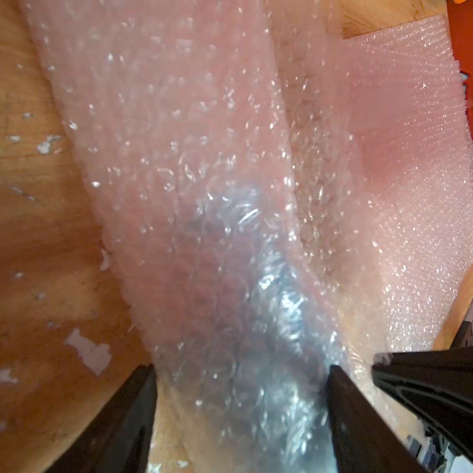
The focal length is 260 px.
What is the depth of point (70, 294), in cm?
9.5
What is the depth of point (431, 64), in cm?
34.4
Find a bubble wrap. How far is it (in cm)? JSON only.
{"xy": [424, 164], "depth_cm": 30.6}
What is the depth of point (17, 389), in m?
0.085
